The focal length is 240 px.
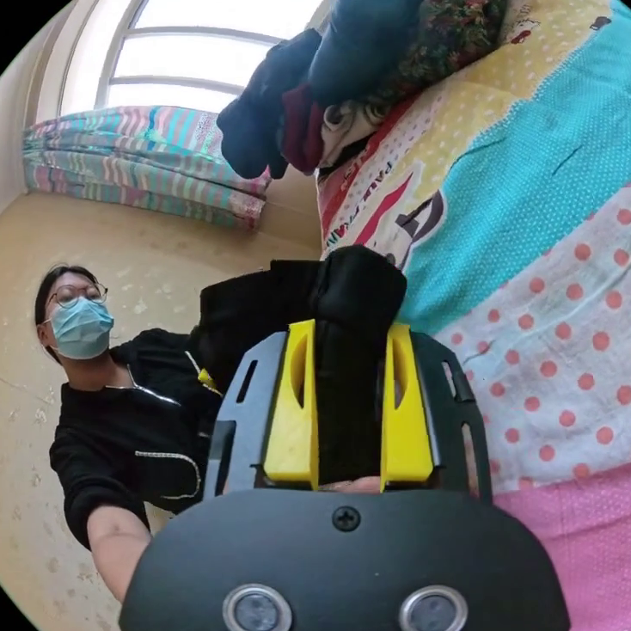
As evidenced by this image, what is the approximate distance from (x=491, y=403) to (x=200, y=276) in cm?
150.8

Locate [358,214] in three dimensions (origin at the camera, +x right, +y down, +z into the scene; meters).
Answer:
(0.060, -0.150, 0.336)

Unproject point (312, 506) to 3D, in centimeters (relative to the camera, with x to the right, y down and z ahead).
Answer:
(-0.2, 4.3, 4.4)

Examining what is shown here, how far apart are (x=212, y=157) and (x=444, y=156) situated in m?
1.47

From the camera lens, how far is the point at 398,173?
0.26 meters

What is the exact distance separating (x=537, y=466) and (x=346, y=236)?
347 millimetres

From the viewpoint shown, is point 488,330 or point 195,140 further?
point 195,140

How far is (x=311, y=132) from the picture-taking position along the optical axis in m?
0.46

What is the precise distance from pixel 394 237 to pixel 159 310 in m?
1.26

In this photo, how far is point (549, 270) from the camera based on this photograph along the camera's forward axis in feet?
0.29

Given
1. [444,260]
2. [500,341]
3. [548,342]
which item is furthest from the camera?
[444,260]

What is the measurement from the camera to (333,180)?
57.0 centimetres

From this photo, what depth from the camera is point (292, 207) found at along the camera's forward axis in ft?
5.32

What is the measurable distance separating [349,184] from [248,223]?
1.36 meters

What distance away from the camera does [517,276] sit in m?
0.11

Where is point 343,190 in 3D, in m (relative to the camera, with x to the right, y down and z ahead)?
(0.052, -0.258, 0.459)

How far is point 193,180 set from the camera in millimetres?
1197

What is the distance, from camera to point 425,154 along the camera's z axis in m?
0.21

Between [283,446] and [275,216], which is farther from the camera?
[275,216]

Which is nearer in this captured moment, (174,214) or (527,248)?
(527,248)

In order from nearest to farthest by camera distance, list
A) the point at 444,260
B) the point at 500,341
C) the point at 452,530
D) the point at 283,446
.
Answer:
1. the point at 452,530
2. the point at 283,446
3. the point at 500,341
4. the point at 444,260

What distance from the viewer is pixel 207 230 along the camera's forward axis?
1603 millimetres

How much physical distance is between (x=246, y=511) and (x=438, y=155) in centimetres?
29.1
